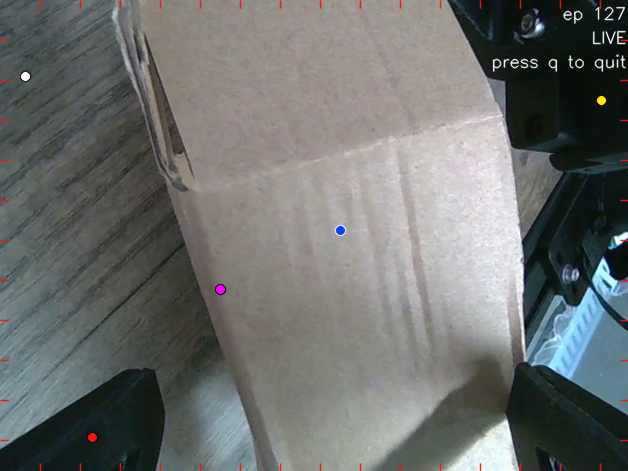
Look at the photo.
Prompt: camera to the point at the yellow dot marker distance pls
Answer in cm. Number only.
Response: 11.5

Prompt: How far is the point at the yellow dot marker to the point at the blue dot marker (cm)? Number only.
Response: 8.5

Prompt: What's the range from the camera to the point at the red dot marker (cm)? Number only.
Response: 7.1

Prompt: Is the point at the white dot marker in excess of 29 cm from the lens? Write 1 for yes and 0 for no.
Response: 0

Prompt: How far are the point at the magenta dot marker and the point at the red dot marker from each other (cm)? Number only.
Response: 2.8

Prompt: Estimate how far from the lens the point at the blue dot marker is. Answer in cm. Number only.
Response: 7.5

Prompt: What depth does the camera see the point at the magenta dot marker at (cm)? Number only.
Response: 7.1

